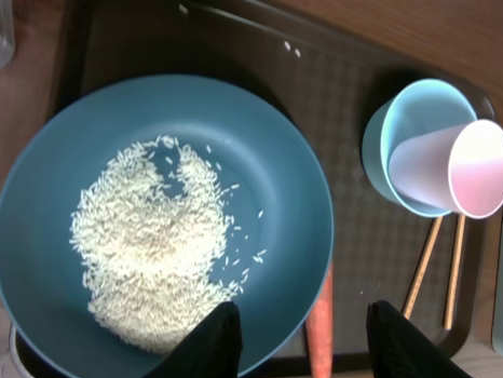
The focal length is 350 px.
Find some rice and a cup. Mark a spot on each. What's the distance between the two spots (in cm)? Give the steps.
Rice: pixel (147, 239), depth ≈ 24.5 cm
Cup: pixel (451, 163), depth ≈ 25.6 cm
Offset across the image ≈ 22.4 cm
Depth offset = 25.6 − 24.5 = 1.1 cm
Straight-line distance = √(offset across the image² + depth offset²) = √(22.4² + 1.1²) = 22.4 cm
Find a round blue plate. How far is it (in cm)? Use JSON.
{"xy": [192, 108], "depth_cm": 23.9}
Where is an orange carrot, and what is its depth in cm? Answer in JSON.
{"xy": [320, 320], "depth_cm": 27.9}
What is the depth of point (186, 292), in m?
0.257
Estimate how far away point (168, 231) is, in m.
0.251
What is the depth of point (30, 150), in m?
0.182
